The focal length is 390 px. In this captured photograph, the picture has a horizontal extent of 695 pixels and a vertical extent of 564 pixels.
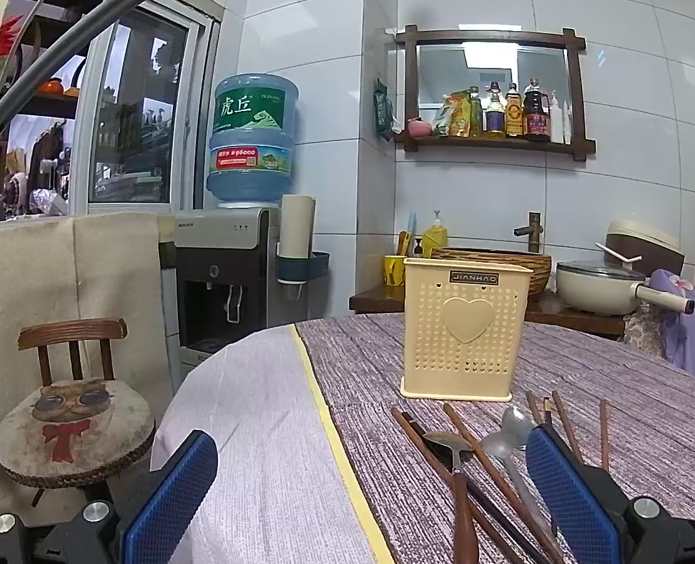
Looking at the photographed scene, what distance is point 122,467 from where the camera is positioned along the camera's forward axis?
1.474ft

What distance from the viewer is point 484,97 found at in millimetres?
1290

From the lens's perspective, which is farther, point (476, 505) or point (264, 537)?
point (476, 505)

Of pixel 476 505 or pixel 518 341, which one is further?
pixel 518 341

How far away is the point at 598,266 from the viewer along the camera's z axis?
0.960 meters

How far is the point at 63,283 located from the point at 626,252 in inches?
62.78

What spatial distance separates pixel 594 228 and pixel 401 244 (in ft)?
2.489

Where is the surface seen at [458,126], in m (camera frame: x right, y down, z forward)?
(0.398, -0.583, 1.299)

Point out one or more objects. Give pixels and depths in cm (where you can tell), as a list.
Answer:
- wooden-handled spoon (463, 501): 23.2 cm
- water dispenser (226, 276)
- small chair (76, 420): 49.5 cm

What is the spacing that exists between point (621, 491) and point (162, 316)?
1.173 metres

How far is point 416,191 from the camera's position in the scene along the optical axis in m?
1.472

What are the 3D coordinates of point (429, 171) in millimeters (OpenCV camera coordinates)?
(315, -438, 1445)

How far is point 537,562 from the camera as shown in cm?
16.3

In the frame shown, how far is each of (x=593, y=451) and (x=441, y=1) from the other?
1757 mm

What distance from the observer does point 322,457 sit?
29.7cm

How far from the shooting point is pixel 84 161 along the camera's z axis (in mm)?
781

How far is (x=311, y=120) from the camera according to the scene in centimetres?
117.0

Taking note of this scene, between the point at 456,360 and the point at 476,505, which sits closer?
the point at 476,505
